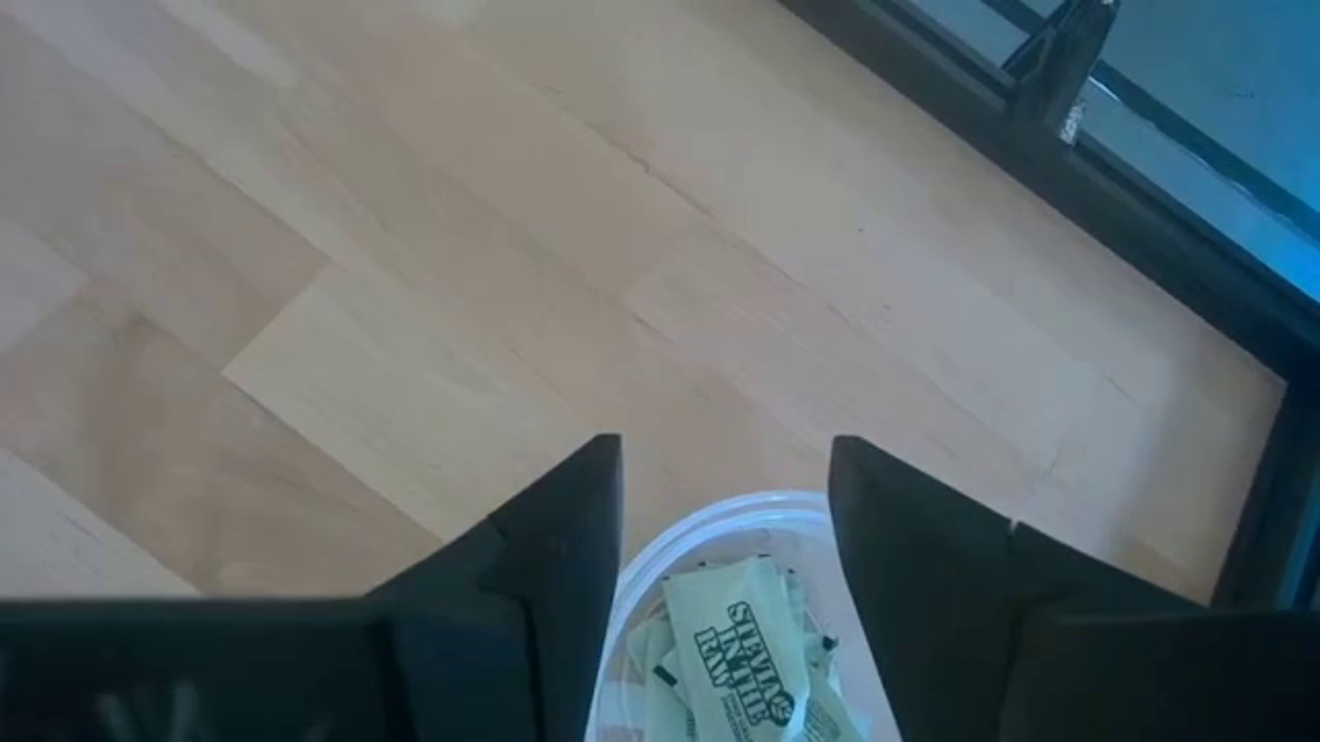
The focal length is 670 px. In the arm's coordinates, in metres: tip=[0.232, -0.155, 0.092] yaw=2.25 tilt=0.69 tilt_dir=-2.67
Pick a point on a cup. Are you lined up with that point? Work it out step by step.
Cup: at (644, 574)
Spot straight below the gripper: (664, 520)
Offset right in the picture ≈ -0.005 m
Offset up in the picture ≈ -0.011 m
Picture right, in the arm's axes = (cos(yaw), sin(yaw)) = (cos(2.25), sin(2.25)) = (-0.628, 0.778)
Picture up, in the arm's axes = (-sin(yaw), cos(yaw)) = (-0.778, -0.628)
Move = offset right × picture right + offset up × picture up = -0.005 × (-0.628, 0.778) + (-0.011) × (-0.778, -0.628) = (0.012, 0.003) m
Target = tip + move = (0.232, -0.155) + (0.012, 0.003) = (0.244, -0.152) m
Length of the move = √(0.012² + 0.003²) = 0.012 m
Lined up (within 0.02 m)? 0.012 < 0.02, so yes
